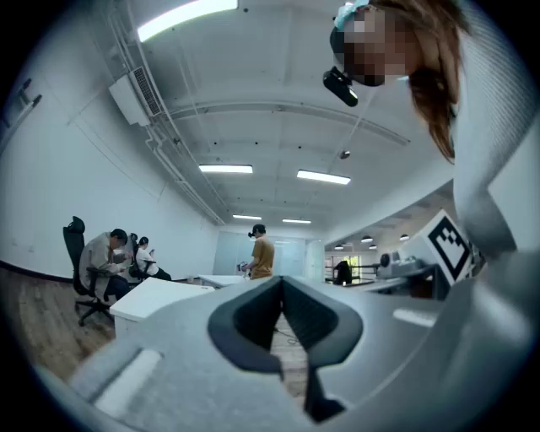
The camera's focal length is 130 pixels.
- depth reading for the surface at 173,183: 9 ft.
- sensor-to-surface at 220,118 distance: 7 ft.
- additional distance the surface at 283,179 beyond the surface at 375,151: 5 ft.
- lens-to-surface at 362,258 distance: 16 ft.
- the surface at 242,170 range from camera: 8 ft.
